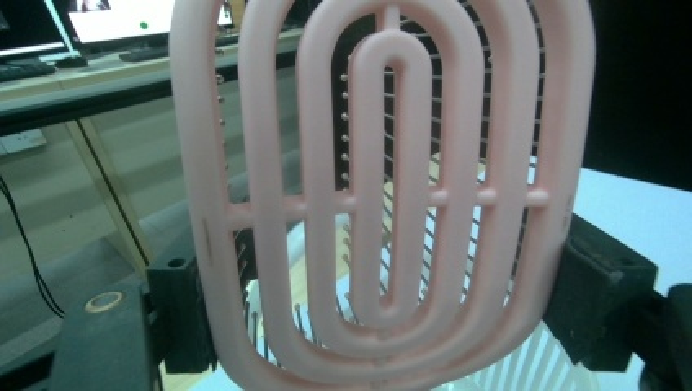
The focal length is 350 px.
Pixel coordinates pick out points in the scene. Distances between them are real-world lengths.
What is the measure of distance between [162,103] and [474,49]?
4.180ft

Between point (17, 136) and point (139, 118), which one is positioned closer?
point (17, 136)

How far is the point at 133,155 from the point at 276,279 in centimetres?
127.3

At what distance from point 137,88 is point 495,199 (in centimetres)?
87.6

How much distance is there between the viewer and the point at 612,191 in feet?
1.235

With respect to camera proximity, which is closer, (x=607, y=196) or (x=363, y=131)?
(x=363, y=131)

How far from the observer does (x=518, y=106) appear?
0.061 m

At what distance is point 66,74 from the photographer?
101.7 cm

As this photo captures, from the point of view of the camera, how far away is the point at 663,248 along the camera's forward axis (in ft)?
0.975

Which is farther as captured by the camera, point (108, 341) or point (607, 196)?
point (607, 196)

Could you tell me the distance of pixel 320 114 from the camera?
60 millimetres

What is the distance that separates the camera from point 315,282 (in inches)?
2.40

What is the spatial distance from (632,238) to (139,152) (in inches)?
49.37

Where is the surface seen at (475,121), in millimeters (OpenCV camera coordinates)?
(23, -13, 63)

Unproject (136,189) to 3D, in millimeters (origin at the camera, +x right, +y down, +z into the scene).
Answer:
(-695, -17, 1172)

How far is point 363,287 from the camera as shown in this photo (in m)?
0.063

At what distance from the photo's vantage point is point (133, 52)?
119.7cm
